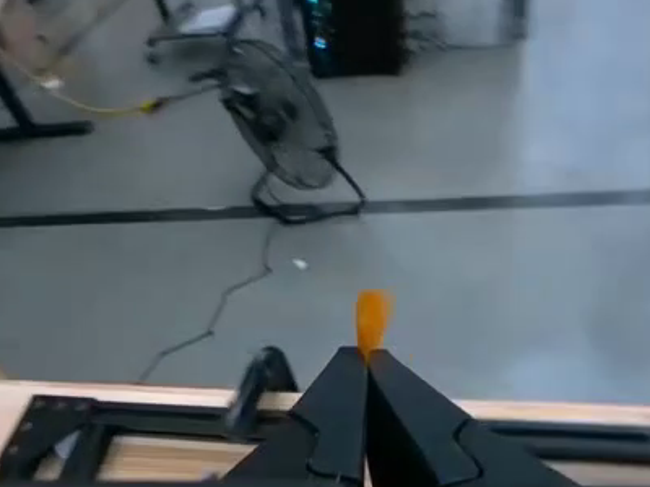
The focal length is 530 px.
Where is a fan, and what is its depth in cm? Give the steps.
Pixel: (267, 93)
Opposite edges: (241, 41), (318, 220)
Apparent size = sqrt((318 - 241)^2 + (220 - 41)^2) = 195 px
Real size ≈ 64.8 cm
Depth = focal length * real size / apparent size = 530 * 64.8 / 195 = 176.1 cm
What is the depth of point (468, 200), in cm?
186.1
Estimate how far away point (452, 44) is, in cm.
273.8
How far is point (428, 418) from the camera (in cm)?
7.3
